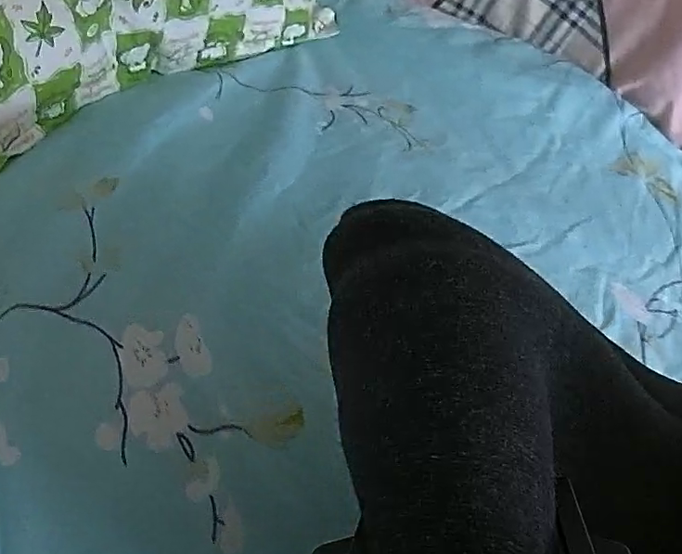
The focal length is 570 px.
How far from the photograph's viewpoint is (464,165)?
380mm

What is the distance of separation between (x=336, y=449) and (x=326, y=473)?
12 millimetres

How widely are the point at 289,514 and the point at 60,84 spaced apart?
0.266 m

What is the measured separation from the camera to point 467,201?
350mm

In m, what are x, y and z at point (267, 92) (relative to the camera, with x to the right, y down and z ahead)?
(-0.054, -0.127, 0.380)

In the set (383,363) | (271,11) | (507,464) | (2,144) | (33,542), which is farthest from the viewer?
(271,11)

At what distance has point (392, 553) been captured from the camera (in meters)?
0.084

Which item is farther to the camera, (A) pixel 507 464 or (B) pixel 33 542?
(B) pixel 33 542

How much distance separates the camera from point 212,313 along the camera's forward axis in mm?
242

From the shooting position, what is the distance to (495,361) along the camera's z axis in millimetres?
106

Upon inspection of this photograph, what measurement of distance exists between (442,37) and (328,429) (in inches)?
14.19

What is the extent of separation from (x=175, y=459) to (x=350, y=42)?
0.369m

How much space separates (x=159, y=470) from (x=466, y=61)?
390 mm

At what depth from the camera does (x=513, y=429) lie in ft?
0.314

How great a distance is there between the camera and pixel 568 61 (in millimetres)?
467

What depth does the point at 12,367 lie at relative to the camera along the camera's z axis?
0.194 m

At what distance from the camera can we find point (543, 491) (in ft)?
0.291

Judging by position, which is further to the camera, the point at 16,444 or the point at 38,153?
the point at 38,153

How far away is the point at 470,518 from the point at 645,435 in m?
0.065

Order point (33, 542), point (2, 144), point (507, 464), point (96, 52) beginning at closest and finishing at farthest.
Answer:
point (507, 464)
point (33, 542)
point (2, 144)
point (96, 52)

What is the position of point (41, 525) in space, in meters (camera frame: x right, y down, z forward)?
(-0.104, 0.076, 0.158)

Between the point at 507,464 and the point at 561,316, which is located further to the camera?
the point at 561,316

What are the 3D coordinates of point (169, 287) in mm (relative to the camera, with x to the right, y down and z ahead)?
(-76, 3, 245)
